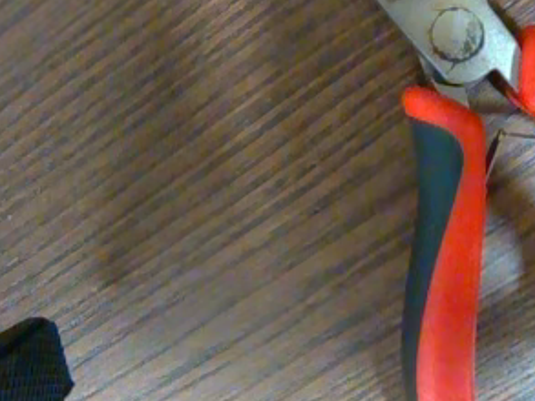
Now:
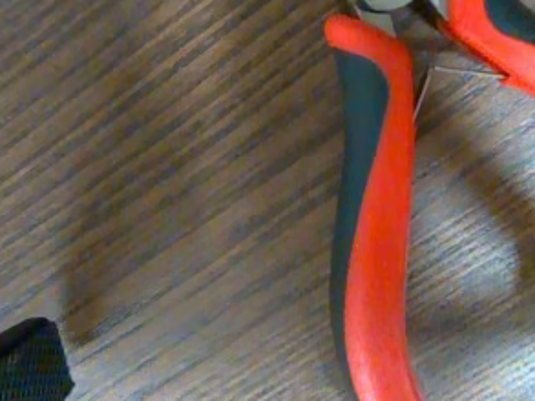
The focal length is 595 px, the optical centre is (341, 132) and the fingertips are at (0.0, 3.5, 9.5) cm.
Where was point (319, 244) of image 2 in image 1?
[390, 291]
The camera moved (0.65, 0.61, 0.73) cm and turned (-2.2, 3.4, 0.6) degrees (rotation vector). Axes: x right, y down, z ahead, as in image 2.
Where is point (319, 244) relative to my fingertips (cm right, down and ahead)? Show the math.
In image 1: (390, 291)
Lens distortion: small
Without the rotation = (390, 291) rotated by (2.2, -3.4, -0.6) degrees = (356, 266)
Parallax in x = 356 - 319 = 37 px
Pixels from centre = 356 - 341 = 15 px
Depth = (focal length × move right - pixels from centre × move ahead) / parallax = (595 × 0.65 - 15 × 0.73) / 37 = (386.75 - 10.95) / 37 = 375.8 / 37 = 10.2 cm
Right of the camera = (x - centre x) × depth / focal length = (319 - 341) × 10.2 / 595 = -0.4 cm
Down from the camera = (y - centre y) × depth / focal length = (244 - 132) × 10.2 / 595 = 1.9 cm
Offset = (right, down, depth) - fingertips = (-0.4, 1.9, 10.2) - (0.0, 3.5, 9.5) = (-0.4, -1.6, 0.7) cm
Between the fingers? maybe
